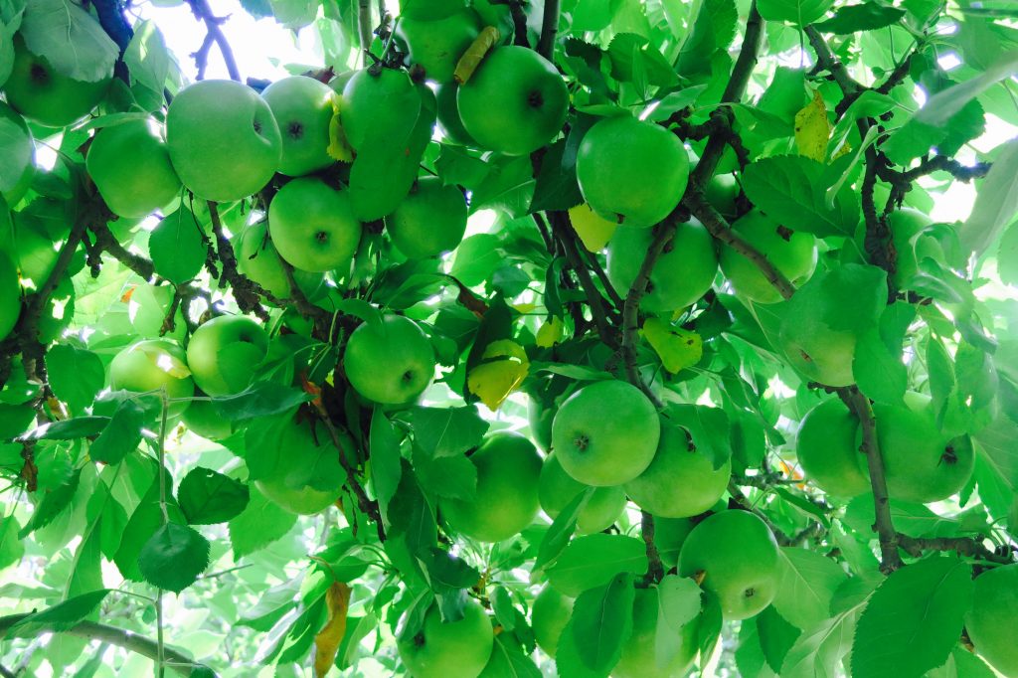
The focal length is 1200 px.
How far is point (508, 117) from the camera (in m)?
0.774
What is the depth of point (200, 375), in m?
0.886
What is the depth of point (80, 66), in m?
0.775
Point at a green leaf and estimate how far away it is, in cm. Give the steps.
Position in the image: (799, 196)
Edges: (747, 167), (857, 225)
Size in pixels = sqrt((857 - 747)^2 + (225 - 167)^2) = 124 px
Physical size ≈ 7.3 cm
Depth = focal length * physical size / size in pixels = 1200 * 7.3 / 124 = 70.6 cm
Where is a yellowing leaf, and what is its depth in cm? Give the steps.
Position in the image: (332, 628)
Edges: (320, 677), (342, 583)
Size in pixels = sqrt((342 - 320)^2 + (677 - 583)^2) = 97 px
Physical size ≈ 7.2 cm
Depth = focal length * physical size / size in pixels = 1200 * 7.2 / 97 = 89.1 cm
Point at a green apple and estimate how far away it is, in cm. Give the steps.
Position in the image: (222, 139)
Edges: (193, 84), (252, 194)
Size in pixels = sqrt((252 - 193)^2 + (194 - 84)^2) = 125 px
Physical size ≈ 7.9 cm
Depth = focal length * physical size / size in pixels = 1200 * 7.9 / 125 = 75.8 cm
